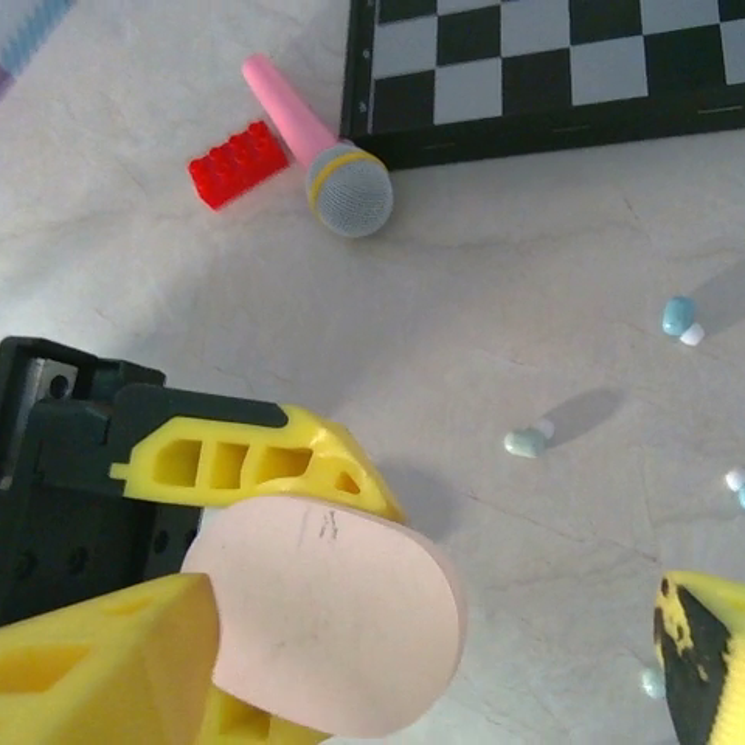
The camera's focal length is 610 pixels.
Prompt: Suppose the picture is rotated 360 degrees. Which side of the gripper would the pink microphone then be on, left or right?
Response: left

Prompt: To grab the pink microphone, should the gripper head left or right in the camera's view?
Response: left

